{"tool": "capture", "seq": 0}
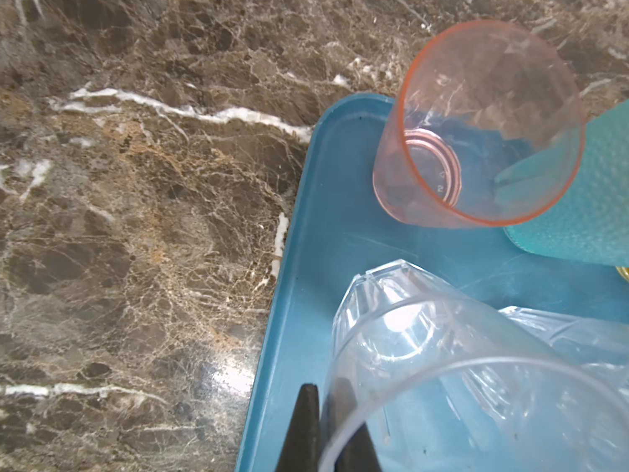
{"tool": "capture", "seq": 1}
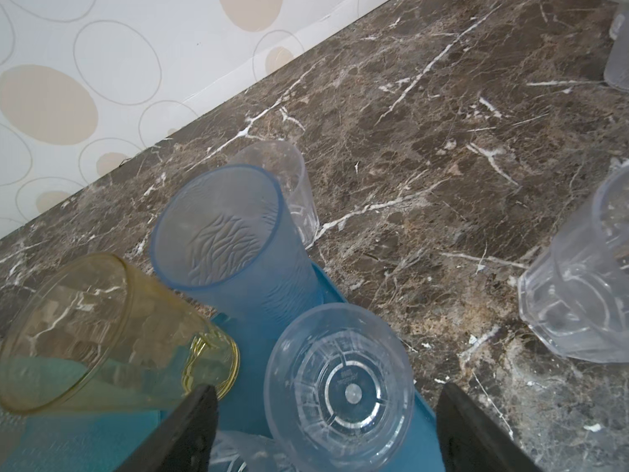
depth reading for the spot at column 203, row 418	0.086 metres
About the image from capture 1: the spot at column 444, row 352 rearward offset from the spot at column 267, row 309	0.044 metres
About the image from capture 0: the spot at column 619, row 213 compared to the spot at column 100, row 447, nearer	the spot at column 619, row 213
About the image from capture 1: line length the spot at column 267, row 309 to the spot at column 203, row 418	0.098 metres
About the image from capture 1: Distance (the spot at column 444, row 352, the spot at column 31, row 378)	0.273 metres
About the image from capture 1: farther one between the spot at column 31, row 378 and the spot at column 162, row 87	the spot at column 162, row 87
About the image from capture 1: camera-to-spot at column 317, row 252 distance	0.304 metres
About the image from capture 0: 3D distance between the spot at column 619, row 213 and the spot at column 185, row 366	0.232 metres
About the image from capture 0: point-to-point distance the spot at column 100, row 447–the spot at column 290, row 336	0.133 metres
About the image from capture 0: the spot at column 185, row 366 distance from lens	0.178 metres
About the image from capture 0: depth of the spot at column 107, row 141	0.179 metres
